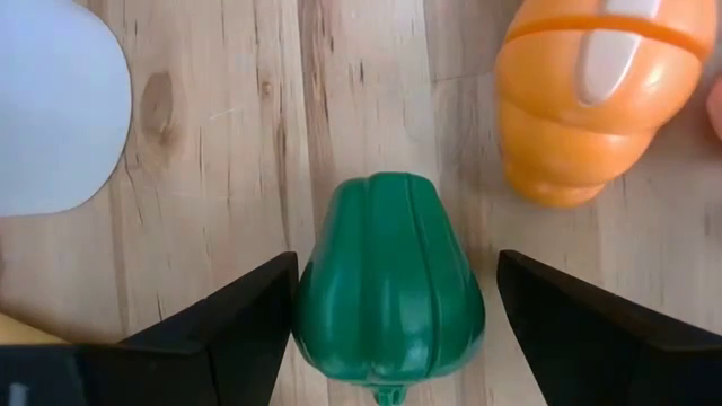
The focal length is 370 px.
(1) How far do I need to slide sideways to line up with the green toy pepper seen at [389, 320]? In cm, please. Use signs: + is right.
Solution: -0.6
